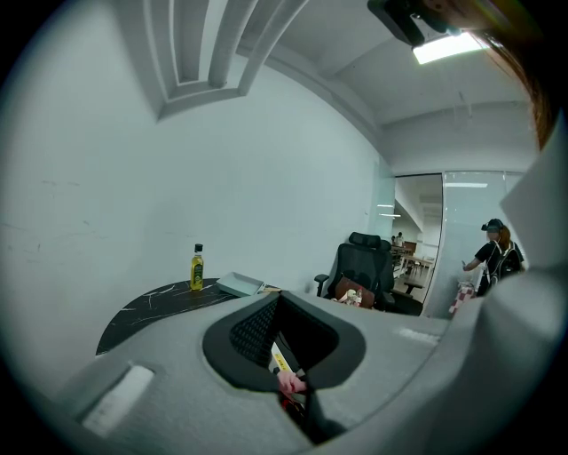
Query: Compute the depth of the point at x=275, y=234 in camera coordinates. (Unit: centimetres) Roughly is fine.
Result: 105 centimeters
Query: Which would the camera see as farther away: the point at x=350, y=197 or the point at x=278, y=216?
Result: the point at x=350, y=197
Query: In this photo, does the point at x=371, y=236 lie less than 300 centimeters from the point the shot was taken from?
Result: yes
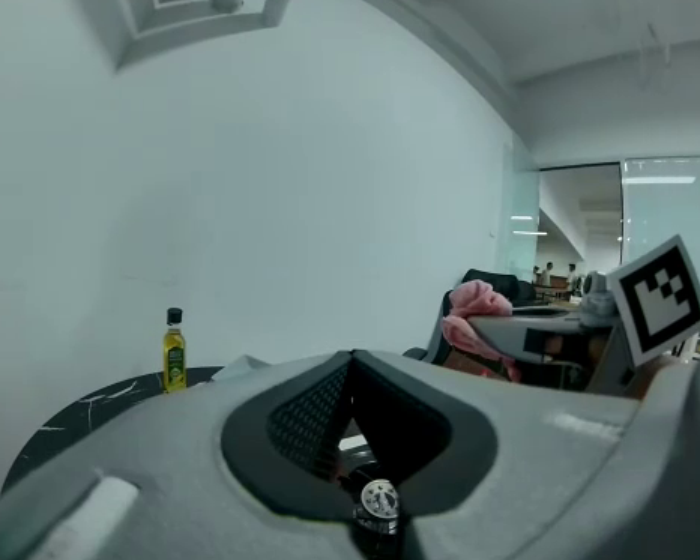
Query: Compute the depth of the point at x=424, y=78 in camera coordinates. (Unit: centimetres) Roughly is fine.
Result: 101 centimeters
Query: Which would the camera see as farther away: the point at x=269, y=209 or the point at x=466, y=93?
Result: the point at x=466, y=93
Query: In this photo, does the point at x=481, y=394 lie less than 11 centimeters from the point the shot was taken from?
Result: yes
